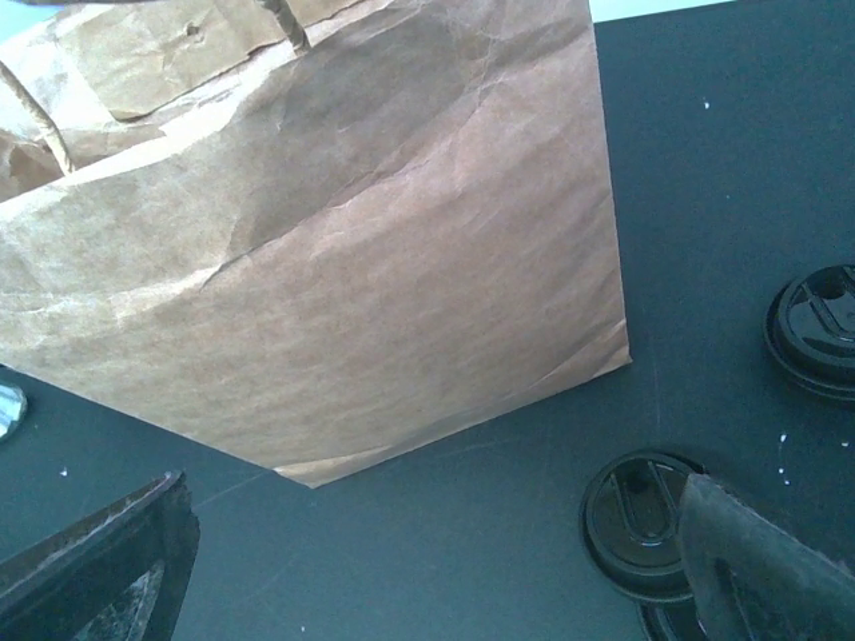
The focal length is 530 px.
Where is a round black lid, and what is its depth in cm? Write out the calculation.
Location: (811, 314)
Edges: (809, 275), (809, 390)
Size in pixels = 390 − 275 = 115 px
Physical size ≈ 7.0 cm
Depth = focal length × physical size ÷ size in pixels = 530 × 7.0 ÷ 115 = 32.3 cm
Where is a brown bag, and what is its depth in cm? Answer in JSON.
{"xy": [352, 261], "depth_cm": 19.2}
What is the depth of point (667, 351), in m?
0.37
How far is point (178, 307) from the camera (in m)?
0.18
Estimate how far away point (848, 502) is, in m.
0.29
